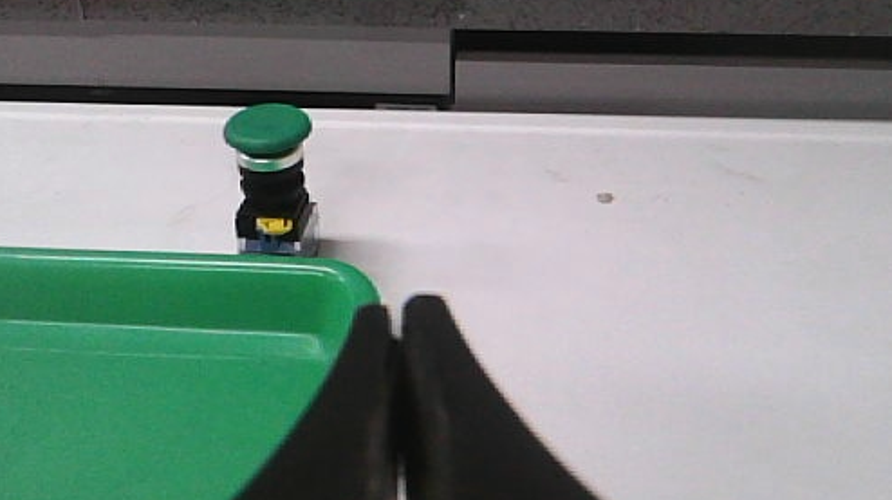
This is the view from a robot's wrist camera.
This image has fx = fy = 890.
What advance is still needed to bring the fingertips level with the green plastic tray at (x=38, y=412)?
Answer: around 184 millimeters
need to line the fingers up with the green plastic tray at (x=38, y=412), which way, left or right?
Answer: left
